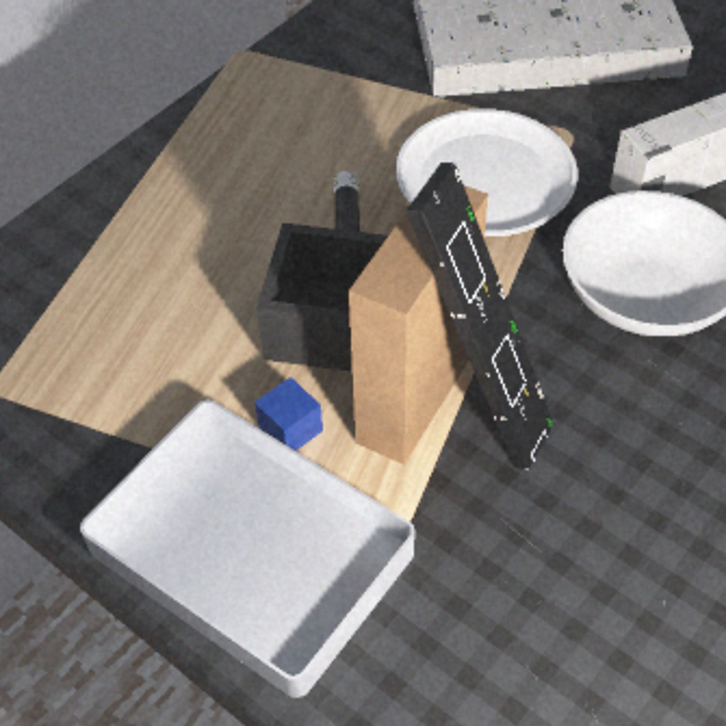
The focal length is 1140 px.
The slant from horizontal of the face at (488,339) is 68 degrees.
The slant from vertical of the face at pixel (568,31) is 90 degrees.
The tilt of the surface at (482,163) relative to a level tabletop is 0 degrees.
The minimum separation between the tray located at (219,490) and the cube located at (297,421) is 0.6cm.
